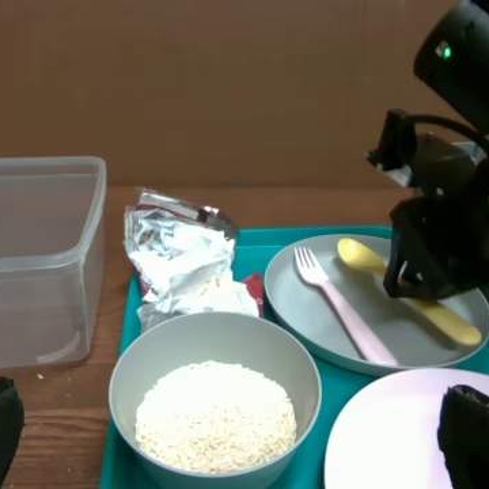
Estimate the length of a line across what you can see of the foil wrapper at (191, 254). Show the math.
Physical span ≈ 8.6 cm
Endpoints: (135, 265), (234, 246)
Span in the image = √((234 - 135)² + (265 - 246)²) = 101 px
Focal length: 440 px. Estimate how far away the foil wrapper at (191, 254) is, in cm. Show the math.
Distance = focal length × physical span / span in the image = 440 × 8.6 / 101 = 37.5 cm
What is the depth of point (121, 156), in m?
0.604
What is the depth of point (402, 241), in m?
0.307
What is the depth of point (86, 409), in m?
0.289
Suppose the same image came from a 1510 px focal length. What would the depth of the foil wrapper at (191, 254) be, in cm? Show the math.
Distance = focal length × physical span / span in the image = 1510 × 8.6 / 101 = 128.6 cm
